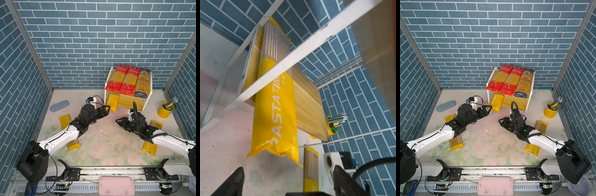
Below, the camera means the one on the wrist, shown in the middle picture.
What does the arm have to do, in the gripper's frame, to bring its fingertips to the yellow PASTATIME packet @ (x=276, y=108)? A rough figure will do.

2 cm to the left, then 1 cm up, then 8 cm forward

